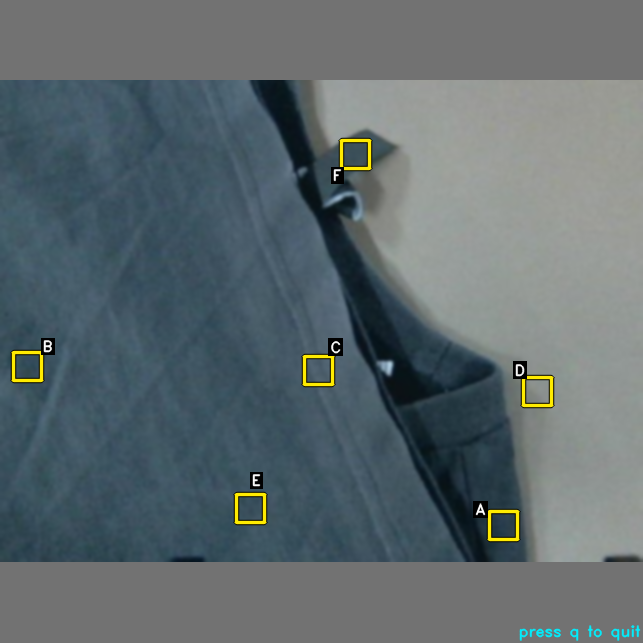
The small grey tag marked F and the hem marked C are 8.1 cm apart.
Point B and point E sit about 10.3 cm from each other.
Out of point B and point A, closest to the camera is point A.
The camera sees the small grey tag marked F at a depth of 24.7 cm.
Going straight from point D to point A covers 4.2 cm.
